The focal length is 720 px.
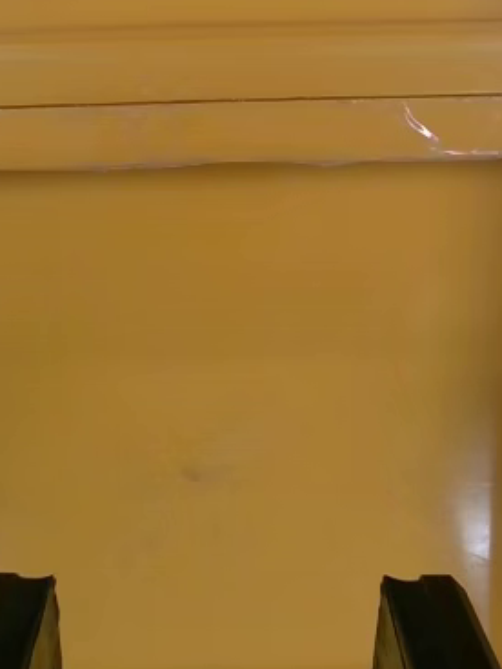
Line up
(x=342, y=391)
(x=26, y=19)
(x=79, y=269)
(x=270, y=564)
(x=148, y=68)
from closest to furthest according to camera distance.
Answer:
(x=148, y=68)
(x=26, y=19)
(x=79, y=269)
(x=342, y=391)
(x=270, y=564)

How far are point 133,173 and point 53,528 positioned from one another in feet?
0.479

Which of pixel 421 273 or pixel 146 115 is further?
pixel 421 273

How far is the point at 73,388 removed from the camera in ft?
0.882

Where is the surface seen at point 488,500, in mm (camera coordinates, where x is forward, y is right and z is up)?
(301, 95, -66)

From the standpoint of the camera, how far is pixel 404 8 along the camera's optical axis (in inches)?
8.95

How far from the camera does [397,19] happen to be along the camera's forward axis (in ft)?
0.749

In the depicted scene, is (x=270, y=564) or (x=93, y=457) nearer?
(x=93, y=457)

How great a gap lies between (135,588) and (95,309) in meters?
0.122

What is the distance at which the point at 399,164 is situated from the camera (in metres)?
0.246

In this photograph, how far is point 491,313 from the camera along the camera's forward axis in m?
0.270

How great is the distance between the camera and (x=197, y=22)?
0.224 meters

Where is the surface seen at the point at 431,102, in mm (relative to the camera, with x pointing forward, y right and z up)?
(189, 49, 62)

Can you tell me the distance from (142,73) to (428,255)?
0.128m

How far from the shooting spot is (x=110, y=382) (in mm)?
269

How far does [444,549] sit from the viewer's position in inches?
12.14

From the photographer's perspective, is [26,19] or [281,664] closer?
[26,19]

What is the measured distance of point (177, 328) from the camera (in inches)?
10.34

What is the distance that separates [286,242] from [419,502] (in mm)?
122

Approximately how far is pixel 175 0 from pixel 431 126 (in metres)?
0.094

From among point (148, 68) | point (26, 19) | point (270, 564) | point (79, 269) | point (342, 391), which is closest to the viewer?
point (148, 68)

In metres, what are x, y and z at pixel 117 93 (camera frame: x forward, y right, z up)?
(0.182, -0.035, 0.063)

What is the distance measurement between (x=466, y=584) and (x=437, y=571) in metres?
0.015
